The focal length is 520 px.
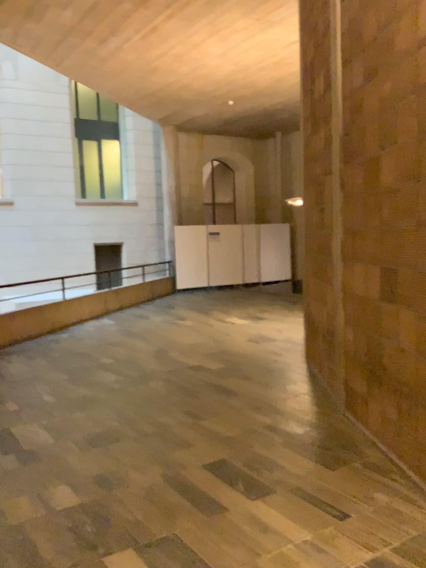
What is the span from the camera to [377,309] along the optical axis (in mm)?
3601

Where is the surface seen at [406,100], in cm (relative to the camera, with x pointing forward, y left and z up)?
(303, -113, 107)

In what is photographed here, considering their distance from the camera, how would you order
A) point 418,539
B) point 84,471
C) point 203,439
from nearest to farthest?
point 418,539
point 84,471
point 203,439

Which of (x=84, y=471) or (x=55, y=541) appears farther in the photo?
(x=84, y=471)

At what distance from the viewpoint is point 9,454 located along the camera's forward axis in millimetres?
3800

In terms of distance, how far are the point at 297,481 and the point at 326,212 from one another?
236 centimetres

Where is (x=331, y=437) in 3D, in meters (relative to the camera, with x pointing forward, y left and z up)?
(3.92, -0.90, -1.16)

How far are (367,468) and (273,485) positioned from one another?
25.8 inches

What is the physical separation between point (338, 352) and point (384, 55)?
2.36 meters

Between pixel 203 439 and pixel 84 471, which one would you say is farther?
pixel 203 439

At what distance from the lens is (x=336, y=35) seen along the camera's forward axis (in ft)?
13.7

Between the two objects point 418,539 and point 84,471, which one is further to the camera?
point 84,471

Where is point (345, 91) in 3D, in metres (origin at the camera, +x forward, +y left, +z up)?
(4.07, -1.04, 1.51)

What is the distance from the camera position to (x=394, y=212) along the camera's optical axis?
3.26 meters

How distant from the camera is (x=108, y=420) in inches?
175

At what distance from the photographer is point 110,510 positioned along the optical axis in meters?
2.98

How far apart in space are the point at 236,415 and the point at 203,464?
95 centimetres

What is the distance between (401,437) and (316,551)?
1048 mm

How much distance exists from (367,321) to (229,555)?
1.95m

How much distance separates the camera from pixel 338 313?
4.46 meters

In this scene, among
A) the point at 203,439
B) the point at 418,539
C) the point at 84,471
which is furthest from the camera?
the point at 203,439

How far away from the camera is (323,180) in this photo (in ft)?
15.0

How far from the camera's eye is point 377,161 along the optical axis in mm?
3471
